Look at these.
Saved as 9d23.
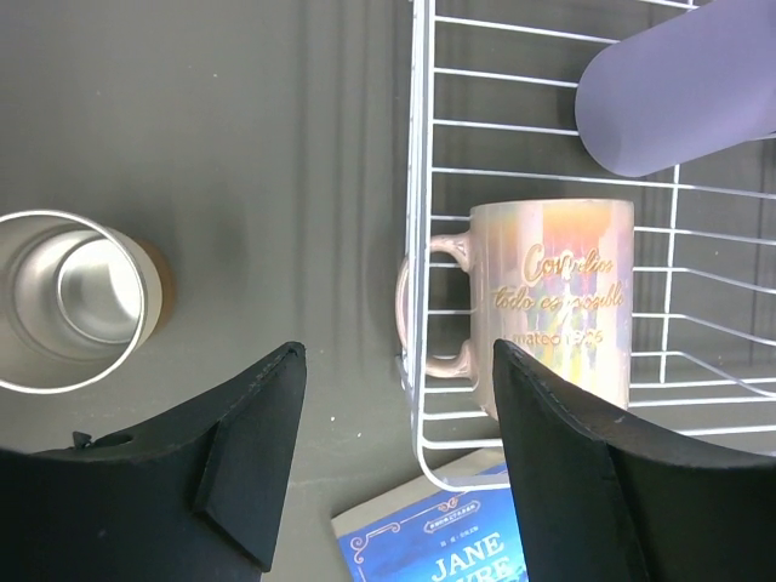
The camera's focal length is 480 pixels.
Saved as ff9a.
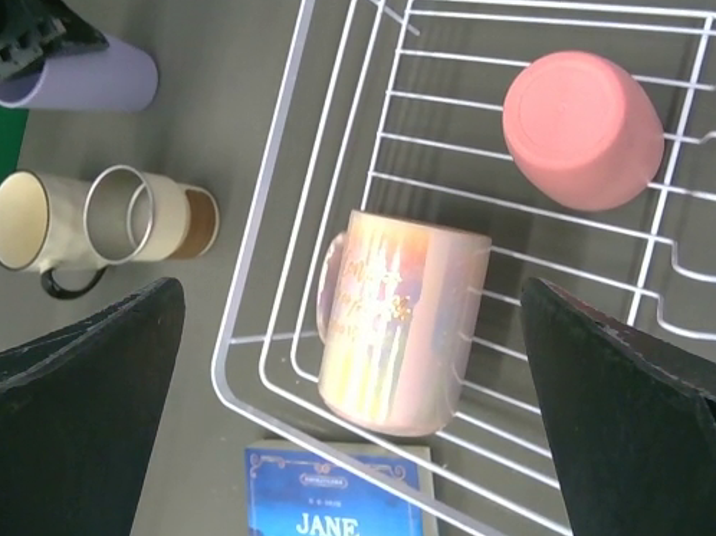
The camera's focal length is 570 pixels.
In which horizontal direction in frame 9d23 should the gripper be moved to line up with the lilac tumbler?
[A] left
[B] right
[B]
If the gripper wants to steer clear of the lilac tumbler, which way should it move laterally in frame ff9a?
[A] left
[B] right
[B]
